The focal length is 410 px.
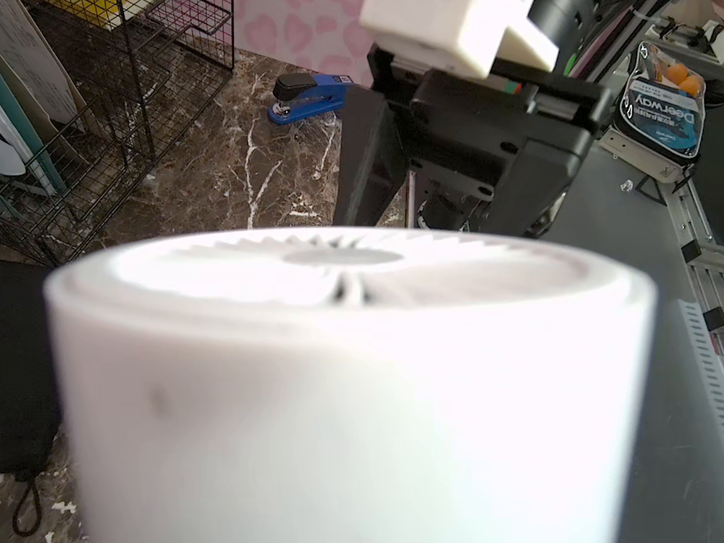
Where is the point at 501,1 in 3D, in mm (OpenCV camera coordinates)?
(34, -62, 108)

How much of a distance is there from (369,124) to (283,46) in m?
0.69

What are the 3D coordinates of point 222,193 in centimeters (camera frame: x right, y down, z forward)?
(-19.5, -9.9, 56.4)

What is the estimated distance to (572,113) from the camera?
163 millimetres

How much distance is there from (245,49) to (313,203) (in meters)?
0.39

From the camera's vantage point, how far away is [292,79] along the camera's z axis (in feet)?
2.04

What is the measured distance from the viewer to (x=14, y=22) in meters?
0.38

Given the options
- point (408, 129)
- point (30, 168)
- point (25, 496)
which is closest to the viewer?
point (408, 129)

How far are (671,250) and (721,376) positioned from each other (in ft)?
0.69

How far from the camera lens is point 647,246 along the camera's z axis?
0.73 metres

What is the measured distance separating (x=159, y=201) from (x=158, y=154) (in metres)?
0.08

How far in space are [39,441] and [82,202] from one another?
10.79 inches

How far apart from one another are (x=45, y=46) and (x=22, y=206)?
187 mm

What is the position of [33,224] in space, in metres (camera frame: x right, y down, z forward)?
(-0.390, -0.052, 0.470)

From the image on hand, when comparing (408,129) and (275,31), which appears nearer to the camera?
(408,129)

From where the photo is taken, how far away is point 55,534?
0.34m

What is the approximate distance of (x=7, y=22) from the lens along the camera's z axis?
1.261 ft

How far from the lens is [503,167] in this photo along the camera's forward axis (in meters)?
0.20

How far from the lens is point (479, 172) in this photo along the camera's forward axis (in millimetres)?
208

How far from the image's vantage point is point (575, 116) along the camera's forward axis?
16.5 cm

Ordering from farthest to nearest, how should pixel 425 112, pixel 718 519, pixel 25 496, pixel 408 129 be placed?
pixel 718 519
pixel 25 496
pixel 408 129
pixel 425 112

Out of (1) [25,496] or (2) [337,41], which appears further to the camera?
(2) [337,41]

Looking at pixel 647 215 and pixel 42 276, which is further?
pixel 647 215
